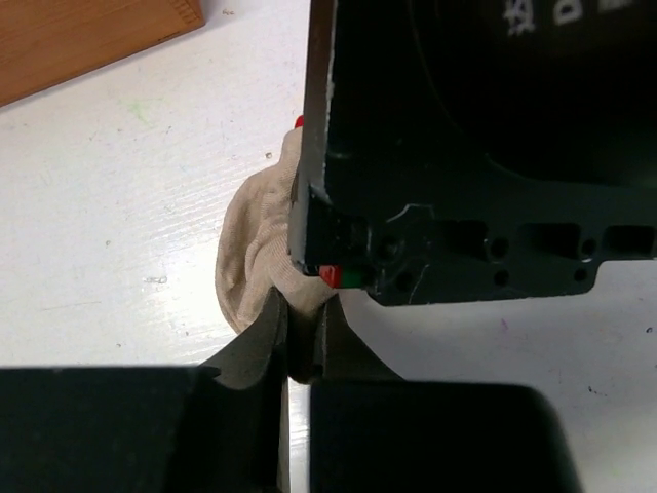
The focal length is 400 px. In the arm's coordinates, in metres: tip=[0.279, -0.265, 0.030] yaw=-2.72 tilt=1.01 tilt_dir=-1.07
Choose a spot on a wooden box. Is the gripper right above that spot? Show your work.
Wooden box: at (53, 40)
Spot straight below the gripper: (319, 297)
Error right in the image ≈ -0.118 m
Error up in the image ≈ 0.112 m
Image right, in the arm's axes = (cos(yaw), sin(yaw)) = (cos(-2.72), sin(-2.72)) = (-0.912, -0.409)
Image up, in the arm's axes = (-sin(yaw), cos(yaw)) = (0.409, -0.912)
Move = error right × image right + error up × image up = -0.118 × (-0.912, -0.409) + 0.112 × (0.409, -0.912) = (0.153, -0.054) m
New position = tip + move = (0.279, -0.265) + (0.153, -0.054) = (0.432, -0.319) m
Distance to move = √(0.153² + (-0.054)²) = 0.162 m
Lined up (within 0.02 m)? 0.162 ≥ 0.02, so no
